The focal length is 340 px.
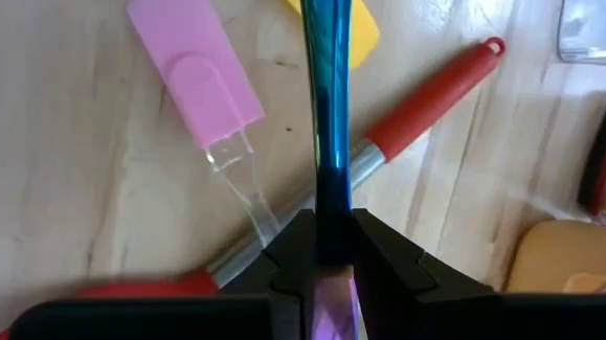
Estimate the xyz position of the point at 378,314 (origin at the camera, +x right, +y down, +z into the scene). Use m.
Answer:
(0.017, 0.032, 0.075)

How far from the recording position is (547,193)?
31.6 cm

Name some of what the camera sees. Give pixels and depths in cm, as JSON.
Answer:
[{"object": "pink spatula", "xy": [198, 80], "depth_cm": 13.3}, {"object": "red-handled spoon", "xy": [434, 93], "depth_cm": 20.0}, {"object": "thin blue stick", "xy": [326, 98], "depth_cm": 8.8}]

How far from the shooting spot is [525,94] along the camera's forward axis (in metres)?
0.266

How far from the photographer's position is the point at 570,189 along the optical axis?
345mm

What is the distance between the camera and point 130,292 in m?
0.135

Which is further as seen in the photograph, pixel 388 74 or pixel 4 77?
pixel 388 74

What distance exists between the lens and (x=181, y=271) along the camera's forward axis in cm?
14.8

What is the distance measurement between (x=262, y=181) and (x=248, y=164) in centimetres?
1.1

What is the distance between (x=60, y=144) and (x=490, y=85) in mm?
255

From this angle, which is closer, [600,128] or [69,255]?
[69,255]

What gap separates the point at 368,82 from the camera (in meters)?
0.184

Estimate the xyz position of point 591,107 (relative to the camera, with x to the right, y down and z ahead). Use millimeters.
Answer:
(288, -62, 331)

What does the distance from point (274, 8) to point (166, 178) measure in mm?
85

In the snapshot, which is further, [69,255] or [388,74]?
[388,74]

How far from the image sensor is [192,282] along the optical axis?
0.486 ft

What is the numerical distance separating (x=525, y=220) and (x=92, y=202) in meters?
0.339

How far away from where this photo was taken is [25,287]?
0.394 feet
